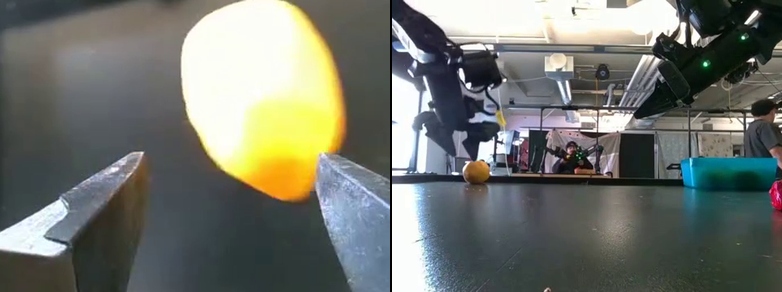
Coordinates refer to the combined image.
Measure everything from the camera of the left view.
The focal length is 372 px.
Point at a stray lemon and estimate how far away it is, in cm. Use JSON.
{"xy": [265, 95], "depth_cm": 11.3}
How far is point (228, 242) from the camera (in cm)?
15.6
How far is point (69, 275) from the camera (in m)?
0.057
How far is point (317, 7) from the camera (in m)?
0.189
